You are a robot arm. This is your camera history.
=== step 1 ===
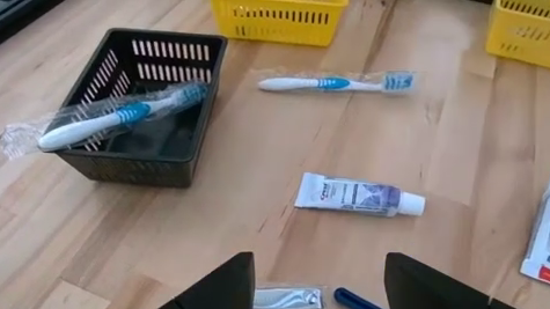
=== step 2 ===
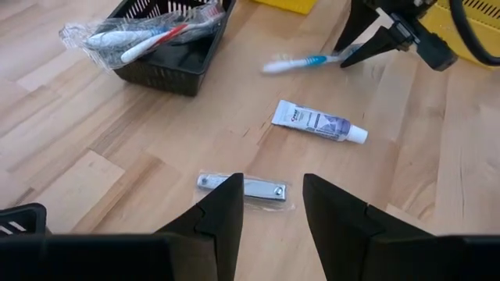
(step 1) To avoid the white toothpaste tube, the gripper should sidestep left.
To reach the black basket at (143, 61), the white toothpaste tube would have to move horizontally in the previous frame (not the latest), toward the left.
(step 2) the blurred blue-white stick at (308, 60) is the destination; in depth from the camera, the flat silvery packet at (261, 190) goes farther
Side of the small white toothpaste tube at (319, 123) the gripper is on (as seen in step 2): left
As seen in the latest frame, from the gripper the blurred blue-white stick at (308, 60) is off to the right.
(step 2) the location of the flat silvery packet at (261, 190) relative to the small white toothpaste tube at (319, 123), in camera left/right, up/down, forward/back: 64 mm left, 62 mm down and 46 mm back
